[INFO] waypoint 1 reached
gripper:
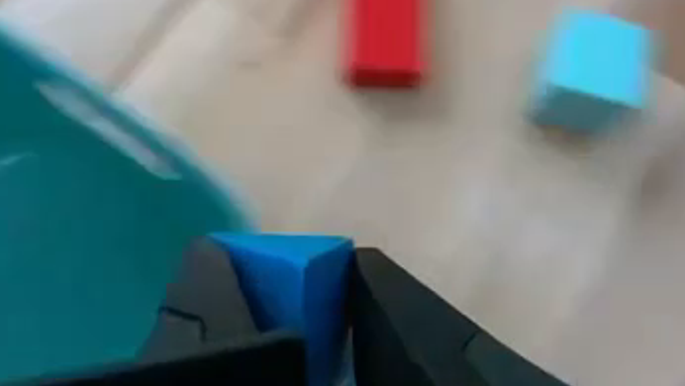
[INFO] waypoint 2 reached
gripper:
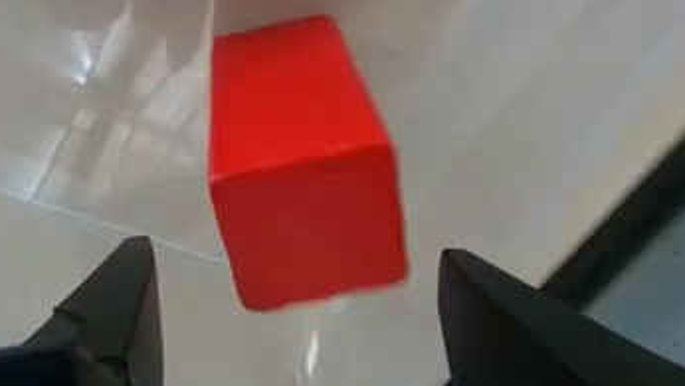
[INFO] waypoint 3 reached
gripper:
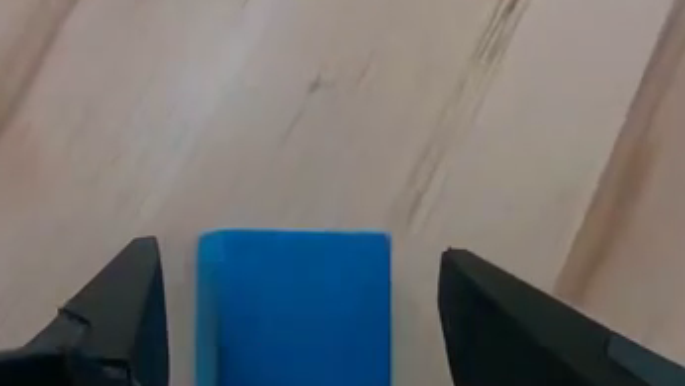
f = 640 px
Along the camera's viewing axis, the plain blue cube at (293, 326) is 11cm out.
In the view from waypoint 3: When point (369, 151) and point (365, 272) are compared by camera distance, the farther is point (369, 151).
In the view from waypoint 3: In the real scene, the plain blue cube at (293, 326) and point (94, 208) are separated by 5cm, point to point.
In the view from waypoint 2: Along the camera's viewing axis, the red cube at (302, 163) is 10cm out.
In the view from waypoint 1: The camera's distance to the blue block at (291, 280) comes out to 9cm.
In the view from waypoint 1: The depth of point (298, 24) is 25cm.
